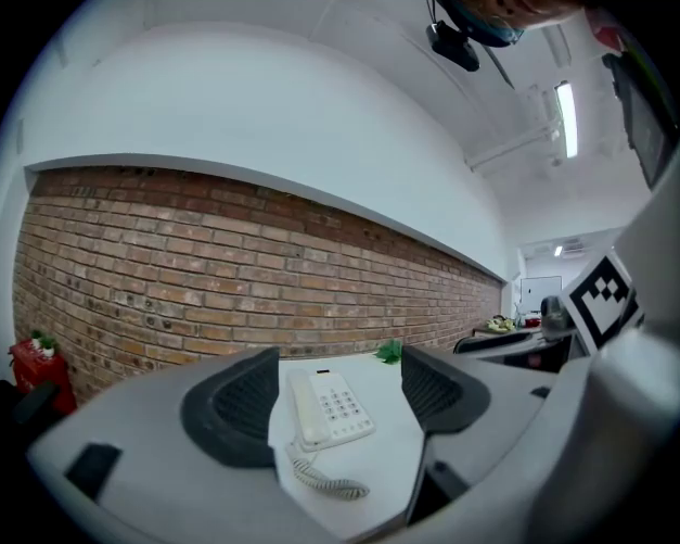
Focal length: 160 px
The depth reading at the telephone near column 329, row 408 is 29 centimeters.
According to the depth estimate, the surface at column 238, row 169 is 46 centimeters from the camera.
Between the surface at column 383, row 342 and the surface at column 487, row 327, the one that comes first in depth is the surface at column 383, row 342.
